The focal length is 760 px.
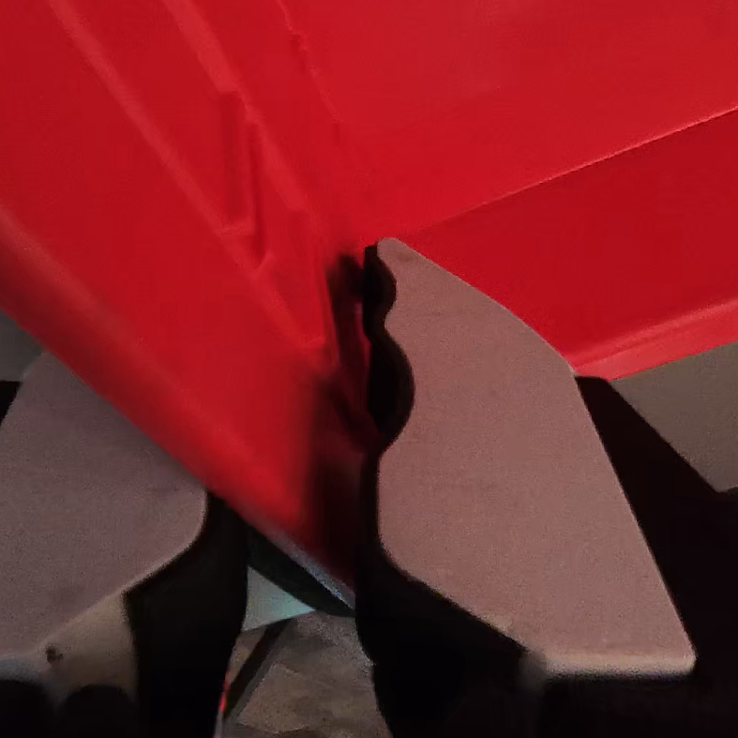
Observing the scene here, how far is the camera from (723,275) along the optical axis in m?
0.169

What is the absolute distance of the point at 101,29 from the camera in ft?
0.223

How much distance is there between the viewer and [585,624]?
70mm

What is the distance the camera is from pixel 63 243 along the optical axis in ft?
0.180

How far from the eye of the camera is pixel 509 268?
0.601 ft

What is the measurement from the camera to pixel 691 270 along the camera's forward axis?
0.562ft

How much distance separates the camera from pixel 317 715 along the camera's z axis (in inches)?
81.36

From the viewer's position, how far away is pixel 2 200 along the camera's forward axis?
49 millimetres
